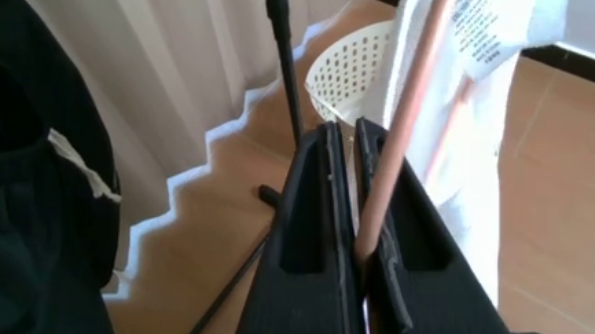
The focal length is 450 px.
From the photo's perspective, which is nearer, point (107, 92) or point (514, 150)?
point (107, 92)

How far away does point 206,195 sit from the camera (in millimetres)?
1435

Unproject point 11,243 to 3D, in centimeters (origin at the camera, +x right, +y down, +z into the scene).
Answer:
(-21.4, 5.8, 34.2)

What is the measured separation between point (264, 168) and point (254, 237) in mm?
240

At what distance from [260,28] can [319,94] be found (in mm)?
286

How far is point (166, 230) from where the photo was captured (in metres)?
1.387

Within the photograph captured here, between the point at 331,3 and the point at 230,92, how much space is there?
55.1 centimetres

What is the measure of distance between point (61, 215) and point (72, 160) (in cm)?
6.3

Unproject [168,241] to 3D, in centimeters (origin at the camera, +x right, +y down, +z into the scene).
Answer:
(-38.8, 22.3, 136.7)

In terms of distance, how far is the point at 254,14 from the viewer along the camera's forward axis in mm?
1296

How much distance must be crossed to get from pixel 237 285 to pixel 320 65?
0.659 meters

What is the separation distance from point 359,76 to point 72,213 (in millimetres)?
1074

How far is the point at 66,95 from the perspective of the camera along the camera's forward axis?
0.523 meters

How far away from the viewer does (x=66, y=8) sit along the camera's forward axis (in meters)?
0.842

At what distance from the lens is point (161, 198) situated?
1.354 meters

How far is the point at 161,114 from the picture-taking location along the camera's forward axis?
1.167 meters

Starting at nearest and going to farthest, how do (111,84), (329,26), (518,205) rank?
(111,84) → (518,205) → (329,26)

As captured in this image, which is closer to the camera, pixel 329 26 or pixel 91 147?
pixel 91 147

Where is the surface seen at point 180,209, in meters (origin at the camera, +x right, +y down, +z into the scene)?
(-0.365, 0.133, 1.420)

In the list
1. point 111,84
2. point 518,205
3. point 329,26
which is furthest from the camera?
point 329,26

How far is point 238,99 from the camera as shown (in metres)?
1.476

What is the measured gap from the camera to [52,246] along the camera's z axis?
1.290ft
